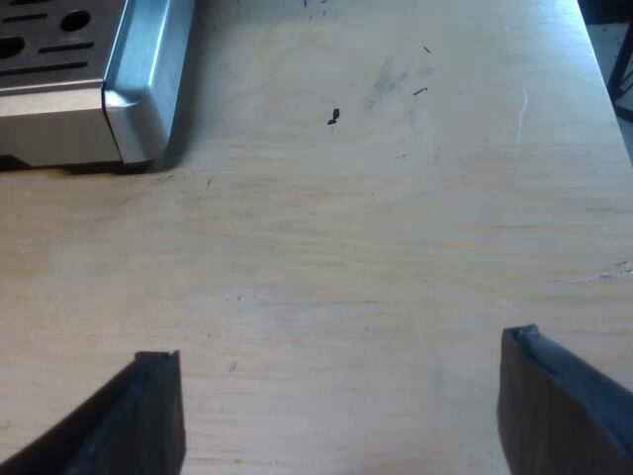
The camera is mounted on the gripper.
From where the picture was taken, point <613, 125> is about 35.2 cm away.
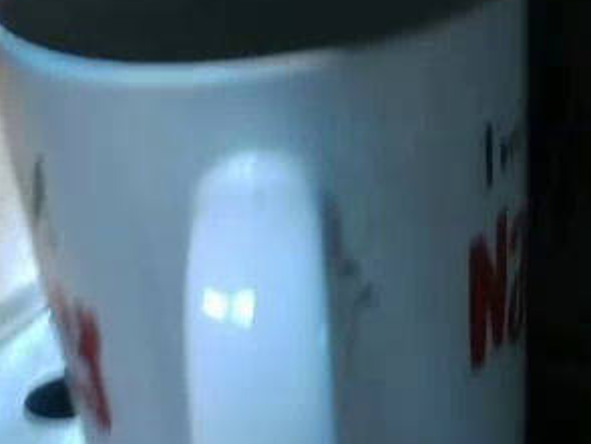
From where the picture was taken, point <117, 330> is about 17.6 cm away.
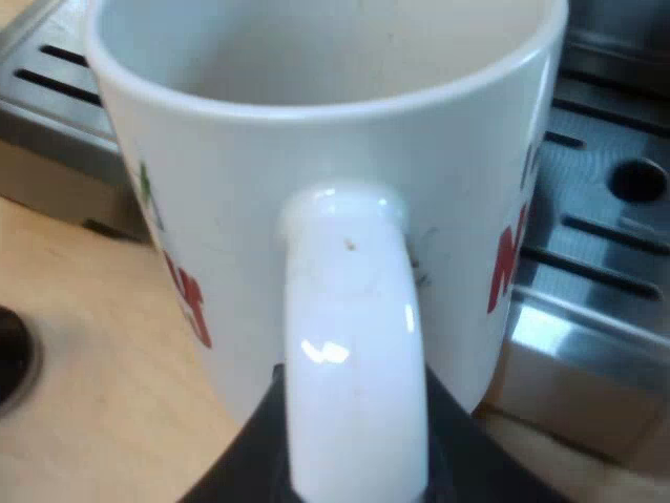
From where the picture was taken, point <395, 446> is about 7.3 cm away.
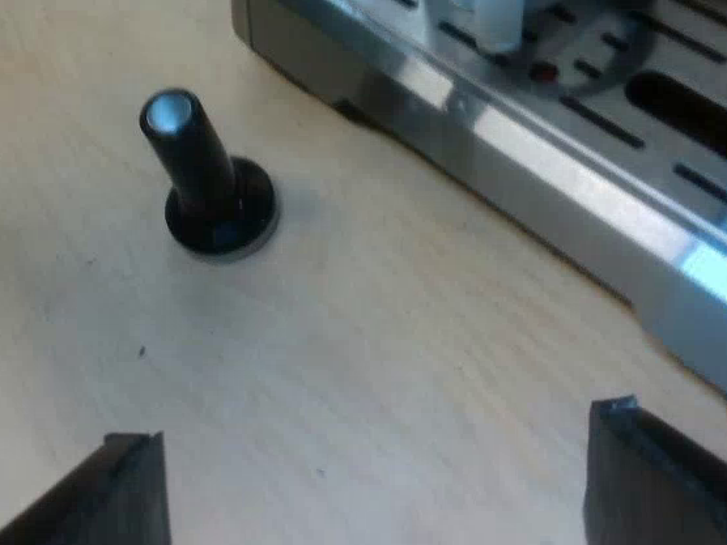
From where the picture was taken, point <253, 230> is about 34.8 cm away.
